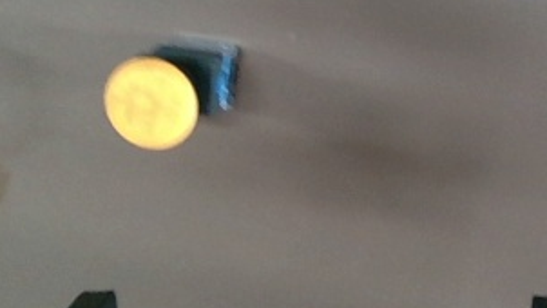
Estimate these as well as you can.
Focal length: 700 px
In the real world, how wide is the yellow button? 1.5 in
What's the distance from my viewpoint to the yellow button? 11.5 in
